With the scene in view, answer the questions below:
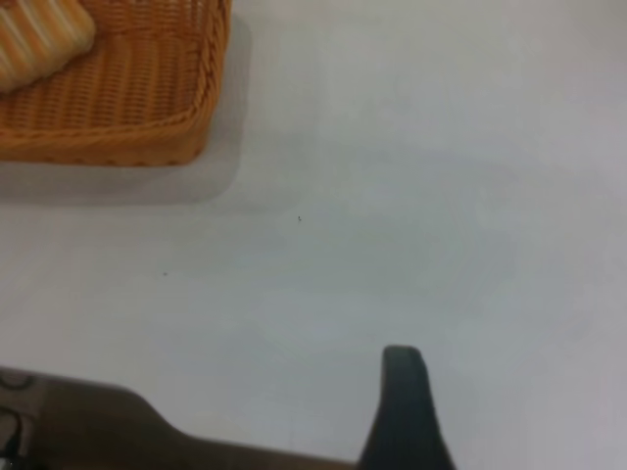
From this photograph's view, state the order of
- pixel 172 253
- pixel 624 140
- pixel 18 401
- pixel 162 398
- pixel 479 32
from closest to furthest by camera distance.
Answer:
pixel 162 398
pixel 172 253
pixel 624 140
pixel 479 32
pixel 18 401

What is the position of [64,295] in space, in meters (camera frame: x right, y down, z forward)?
(-0.177, 0.041, 0.435)

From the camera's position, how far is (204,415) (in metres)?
0.400

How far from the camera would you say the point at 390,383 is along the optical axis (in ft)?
0.351

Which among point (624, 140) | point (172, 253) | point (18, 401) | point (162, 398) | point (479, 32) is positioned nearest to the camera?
point (162, 398)

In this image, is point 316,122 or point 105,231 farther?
point 316,122

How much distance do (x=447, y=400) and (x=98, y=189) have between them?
1.006 feet

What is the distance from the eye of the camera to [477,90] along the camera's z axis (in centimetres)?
51.9

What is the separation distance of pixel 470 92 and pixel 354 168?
0.129m

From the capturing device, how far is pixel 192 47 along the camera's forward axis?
51.8 centimetres

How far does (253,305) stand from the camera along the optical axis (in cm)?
43.3

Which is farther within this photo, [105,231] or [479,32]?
[479,32]

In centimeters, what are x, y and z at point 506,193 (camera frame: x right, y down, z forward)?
(15.7, -3.7, 47.6)

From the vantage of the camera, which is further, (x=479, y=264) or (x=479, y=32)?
(x=479, y=32)

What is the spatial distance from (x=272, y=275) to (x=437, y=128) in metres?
0.190

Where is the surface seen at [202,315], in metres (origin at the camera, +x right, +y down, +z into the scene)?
(-0.076, 0.055, 0.430)

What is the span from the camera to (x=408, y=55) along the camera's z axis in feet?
1.753

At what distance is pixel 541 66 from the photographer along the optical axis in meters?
0.530

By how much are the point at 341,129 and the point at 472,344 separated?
204 mm

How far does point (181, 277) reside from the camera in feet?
1.449

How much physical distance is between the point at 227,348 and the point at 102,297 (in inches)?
3.93

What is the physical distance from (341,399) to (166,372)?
12.2 centimetres

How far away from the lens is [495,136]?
499 mm
